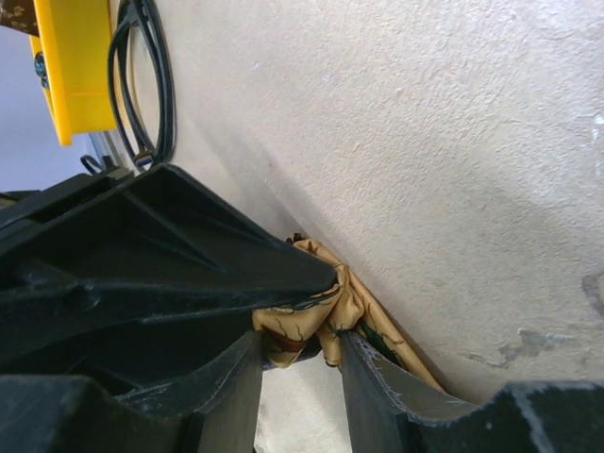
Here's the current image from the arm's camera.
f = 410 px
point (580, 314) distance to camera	3.4 in.
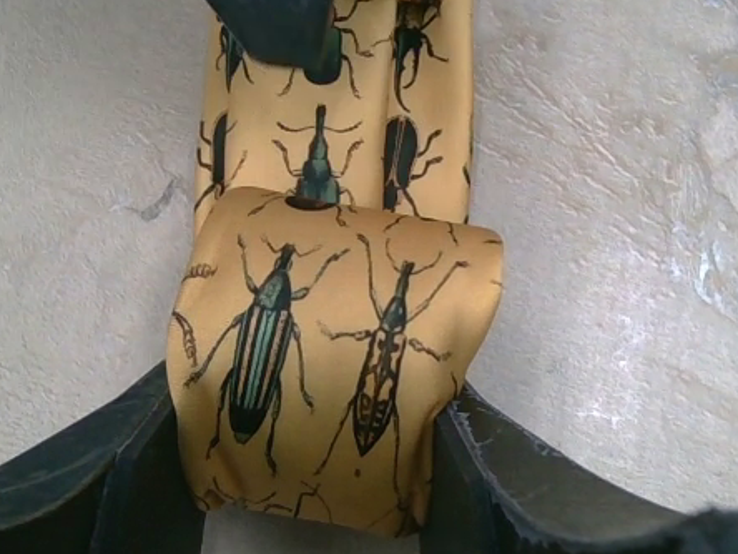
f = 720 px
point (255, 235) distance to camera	4.7 in.
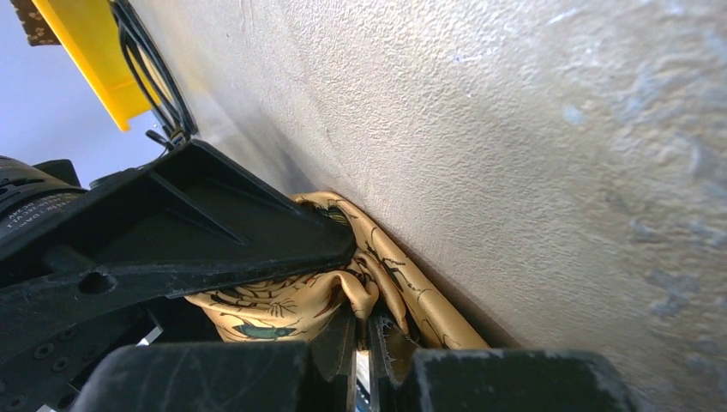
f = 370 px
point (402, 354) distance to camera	3.3 in.
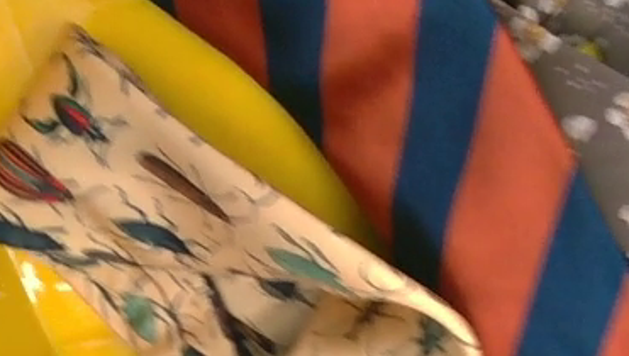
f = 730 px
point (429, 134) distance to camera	7.5 in.
